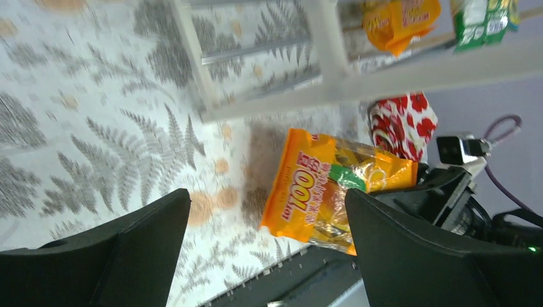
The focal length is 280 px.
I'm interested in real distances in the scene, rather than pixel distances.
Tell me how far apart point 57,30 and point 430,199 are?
415mm

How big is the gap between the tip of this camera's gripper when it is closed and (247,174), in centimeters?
21.0

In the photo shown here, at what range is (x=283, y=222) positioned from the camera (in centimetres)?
31.9

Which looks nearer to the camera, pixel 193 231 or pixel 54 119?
pixel 54 119

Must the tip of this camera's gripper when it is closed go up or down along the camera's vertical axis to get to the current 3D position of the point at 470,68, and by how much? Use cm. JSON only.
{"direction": "up", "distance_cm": 5.6}

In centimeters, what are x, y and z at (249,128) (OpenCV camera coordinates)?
(-3.0, -3.7, 35.8)

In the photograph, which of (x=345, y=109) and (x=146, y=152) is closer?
(x=146, y=152)

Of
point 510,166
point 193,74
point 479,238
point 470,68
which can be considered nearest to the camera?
point 470,68

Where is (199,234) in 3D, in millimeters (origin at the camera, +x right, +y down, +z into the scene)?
(-84, 90, 316)

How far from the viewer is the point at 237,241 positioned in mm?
349

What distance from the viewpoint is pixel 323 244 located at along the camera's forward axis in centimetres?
31.9

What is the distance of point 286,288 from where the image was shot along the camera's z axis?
1.327ft

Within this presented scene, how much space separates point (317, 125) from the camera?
441 millimetres

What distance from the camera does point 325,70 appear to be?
0.557 ft

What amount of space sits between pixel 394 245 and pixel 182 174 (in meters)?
0.25

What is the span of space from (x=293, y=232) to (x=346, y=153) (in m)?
0.11

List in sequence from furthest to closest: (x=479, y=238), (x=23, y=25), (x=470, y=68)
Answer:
(x=479, y=238), (x=23, y=25), (x=470, y=68)

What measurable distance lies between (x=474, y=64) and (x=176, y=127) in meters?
0.26

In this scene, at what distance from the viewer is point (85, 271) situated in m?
0.06

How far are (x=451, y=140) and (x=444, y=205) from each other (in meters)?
0.10

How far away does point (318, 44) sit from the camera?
16.6 centimetres

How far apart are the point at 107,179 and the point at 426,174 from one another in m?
0.38

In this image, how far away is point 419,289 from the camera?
7.5 cm

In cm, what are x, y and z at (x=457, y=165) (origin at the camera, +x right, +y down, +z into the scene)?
(24.7, 1.2, 36.5)

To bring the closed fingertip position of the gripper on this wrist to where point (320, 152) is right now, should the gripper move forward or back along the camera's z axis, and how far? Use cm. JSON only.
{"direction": "forward", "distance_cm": 16.2}

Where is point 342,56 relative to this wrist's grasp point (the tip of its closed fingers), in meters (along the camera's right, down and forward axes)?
(0.044, -0.079, 0.015)

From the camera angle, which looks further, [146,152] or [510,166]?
[510,166]
